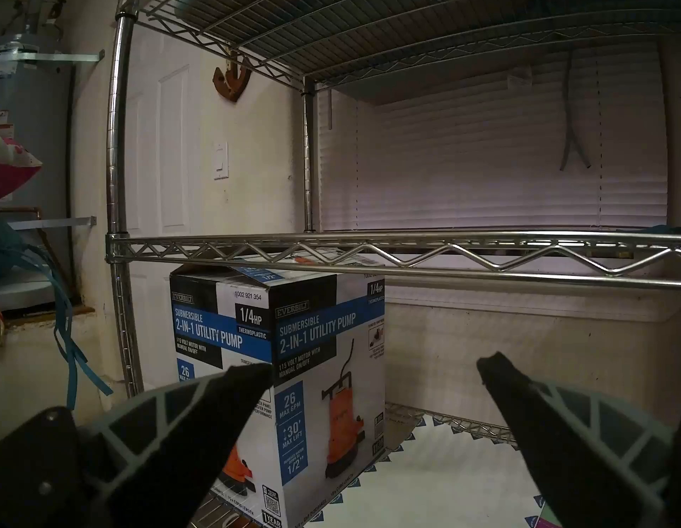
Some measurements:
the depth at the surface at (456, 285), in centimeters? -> 72.9 centimeters
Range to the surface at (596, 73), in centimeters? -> 57.0 centimeters
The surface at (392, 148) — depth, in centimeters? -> 86.2 centimeters
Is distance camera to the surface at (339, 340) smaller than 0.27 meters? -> No
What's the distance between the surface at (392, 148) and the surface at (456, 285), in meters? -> 0.385 meters
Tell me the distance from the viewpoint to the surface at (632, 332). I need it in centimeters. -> 53.6 centimeters
